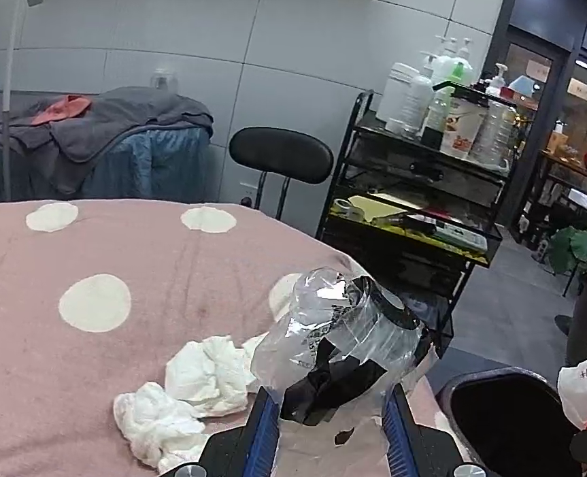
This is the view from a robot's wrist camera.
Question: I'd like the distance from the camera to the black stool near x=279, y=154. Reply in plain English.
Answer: Looking through the camera, the black stool near x=279, y=154 is about 1.17 m away.

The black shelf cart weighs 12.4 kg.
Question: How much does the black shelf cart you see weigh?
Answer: The black shelf cart weighs 12.4 kg.

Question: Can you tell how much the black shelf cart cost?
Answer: No, I can't tell its price from what I see.

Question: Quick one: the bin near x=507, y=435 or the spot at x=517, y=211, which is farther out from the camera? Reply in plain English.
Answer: Between the spot at x=517, y=211 and the bin near x=507, y=435, the one lying at greater depth is the spot at x=517, y=211.

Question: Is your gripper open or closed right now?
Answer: Open, with the fingers apart.

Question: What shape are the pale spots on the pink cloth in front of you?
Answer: The pale spots are round.

